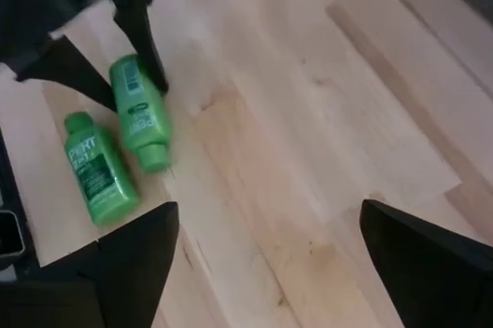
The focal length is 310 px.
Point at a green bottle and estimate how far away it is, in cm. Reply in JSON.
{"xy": [109, 192], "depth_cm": 22.8}
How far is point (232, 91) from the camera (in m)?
0.240
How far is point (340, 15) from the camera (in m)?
0.225
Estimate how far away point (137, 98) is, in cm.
23.3
